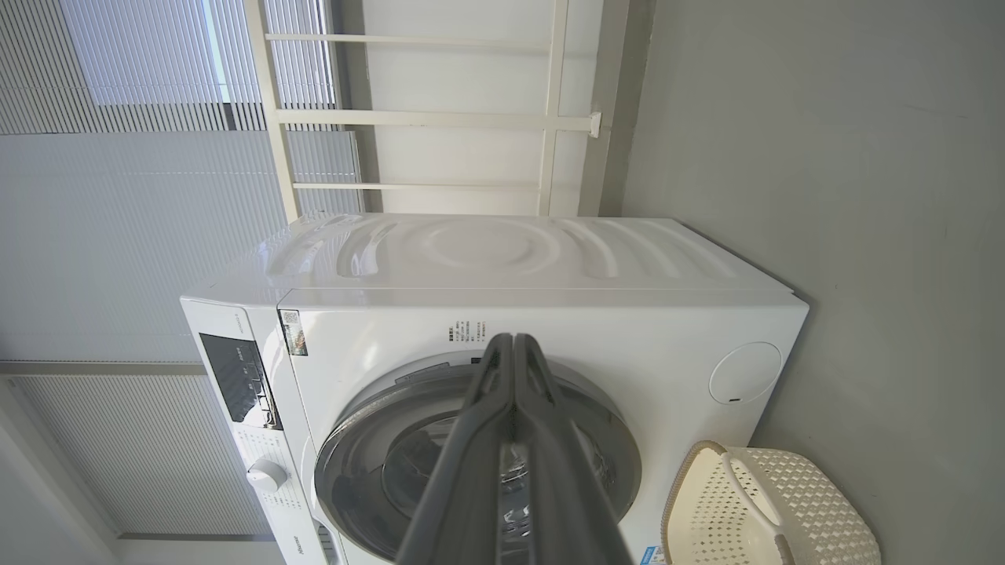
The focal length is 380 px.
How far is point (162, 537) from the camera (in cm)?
204.0
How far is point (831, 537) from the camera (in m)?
0.378
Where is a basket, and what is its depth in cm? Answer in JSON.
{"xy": [790, 504], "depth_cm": 40.4}
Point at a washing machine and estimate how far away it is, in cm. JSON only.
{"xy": [347, 322], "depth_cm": 44.8}
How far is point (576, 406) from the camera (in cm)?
45.5
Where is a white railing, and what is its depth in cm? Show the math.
Location: (550, 122)
Endpoints: (263, 111), (558, 103)
Apparent size = sqrt((558 - 263)^2 + (111 - 103)^2) = 295 px
Physical size ≈ 81.8 cm
Depth = focal length * physical size / apparent size = 380 * 81.8 / 295 = 105.4 cm
